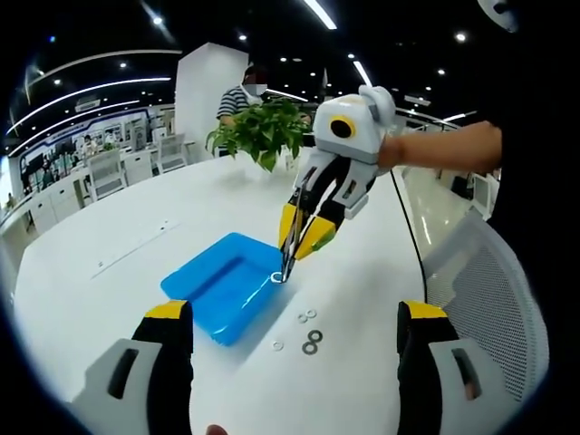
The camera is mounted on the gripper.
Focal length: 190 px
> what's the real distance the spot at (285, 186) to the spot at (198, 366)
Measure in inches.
25.3 in
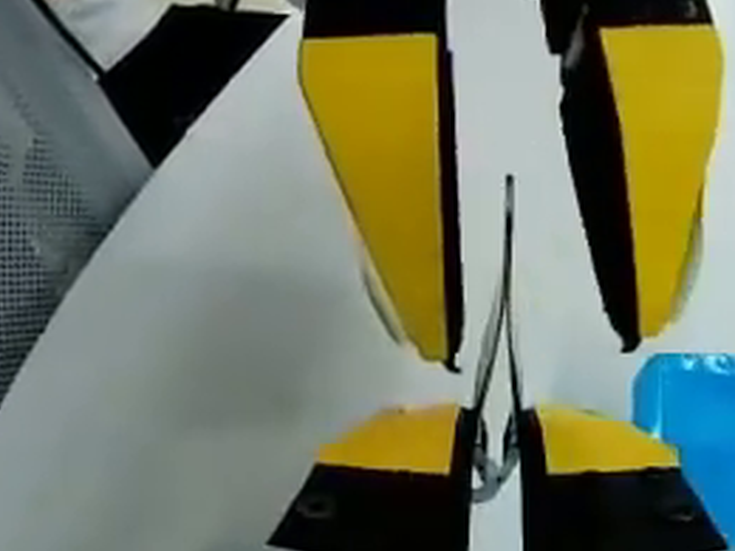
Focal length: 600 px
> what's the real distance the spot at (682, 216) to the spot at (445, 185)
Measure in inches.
1.4 in
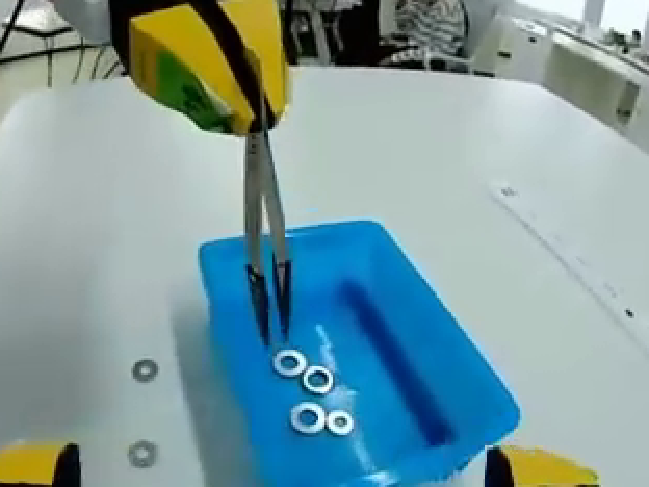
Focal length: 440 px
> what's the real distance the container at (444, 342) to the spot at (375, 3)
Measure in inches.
90.1 in
